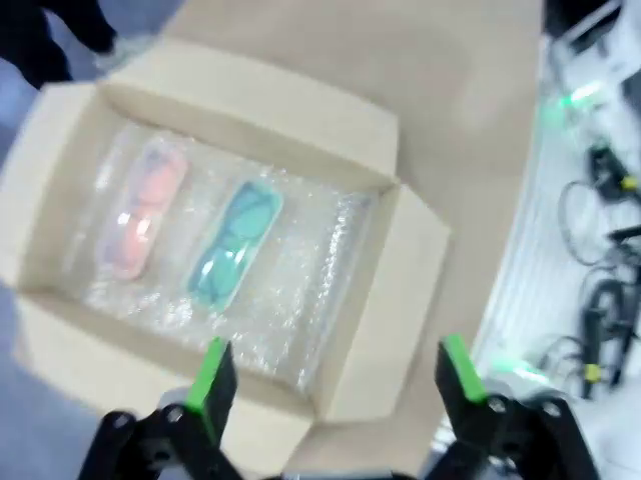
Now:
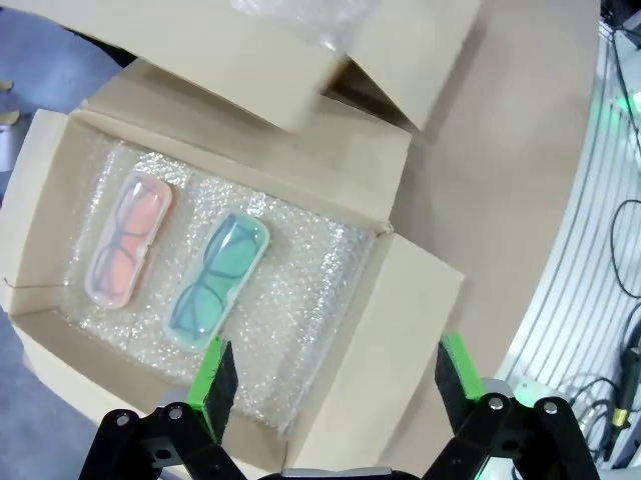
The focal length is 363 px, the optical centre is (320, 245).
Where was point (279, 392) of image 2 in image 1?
[297, 347]
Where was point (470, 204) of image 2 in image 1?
[447, 174]
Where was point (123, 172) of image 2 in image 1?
[135, 148]
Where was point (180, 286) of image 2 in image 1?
[198, 250]
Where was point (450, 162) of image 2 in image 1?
[429, 140]
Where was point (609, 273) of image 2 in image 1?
[562, 243]
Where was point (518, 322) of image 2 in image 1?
[495, 272]
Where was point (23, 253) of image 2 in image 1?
[40, 215]
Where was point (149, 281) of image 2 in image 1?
[165, 248]
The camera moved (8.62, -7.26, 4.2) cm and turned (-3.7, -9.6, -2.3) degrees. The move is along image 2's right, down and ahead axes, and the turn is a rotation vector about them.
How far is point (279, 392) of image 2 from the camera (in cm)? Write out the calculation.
Match in image 1: (297, 347)
Lens distortion: too large to triangulate
Estimated depth ≈ 39.1 cm
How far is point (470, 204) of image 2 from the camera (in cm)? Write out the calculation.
Match in image 1: (447, 174)
Lens distortion: too large to triangulate
Estimated depth ≈ 39.6 cm
